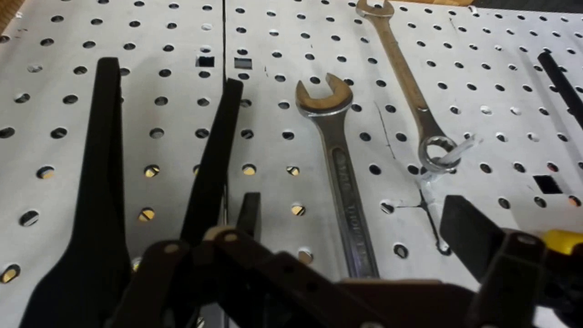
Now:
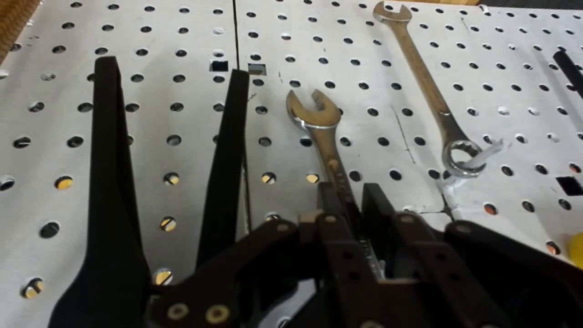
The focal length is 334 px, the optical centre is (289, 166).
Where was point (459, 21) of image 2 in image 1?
[448, 21]
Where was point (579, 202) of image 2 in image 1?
[554, 201]
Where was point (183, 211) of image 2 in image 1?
[162, 202]
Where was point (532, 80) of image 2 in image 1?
[516, 81]
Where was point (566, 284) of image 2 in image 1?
on the gripper
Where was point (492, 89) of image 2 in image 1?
[475, 88]
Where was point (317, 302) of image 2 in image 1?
on the gripper
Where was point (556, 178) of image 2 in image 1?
[534, 177]
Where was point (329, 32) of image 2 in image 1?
[317, 29]
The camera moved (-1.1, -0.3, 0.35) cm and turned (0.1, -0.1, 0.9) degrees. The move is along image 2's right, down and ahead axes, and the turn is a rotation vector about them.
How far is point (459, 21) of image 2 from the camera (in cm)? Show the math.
Match in image 1: (448, 21)
Lens distortion: small
Corrected for the turn = (448, 21) rotated by (-0.1, 0.1, -0.9) degrees = (446, 19)
Shift in x = 446 - 459 = -13 px
Pixels from centre = 446 - 289 = 157 px
Depth = (focal length × move right - pixels from centre × move ahead) / shift = (334 × (-1.1) - 157 × 0.35) / (-13) = (-367.4 - 54.95) / (-13) = -422.35 / (-13) = 32.5 cm
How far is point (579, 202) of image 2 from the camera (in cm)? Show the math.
Match in image 1: (554, 201)
Lens distortion: small
Corrected for the turn = (554, 201) rotated by (-0.1, 0.1, -0.9) degrees = (556, 197)
Shift in x = 556 - 579 = -23 px
Pixels from centre = 556 - 289 = 267 px
Depth = (focal length × move right - pixels from centre × move ahead) / shift = (334 × (-1.1) - 267 × 0.35) / (-23) = (-367.4 - 93.45) / (-23) = -460.85 / (-23) = 20.0 cm
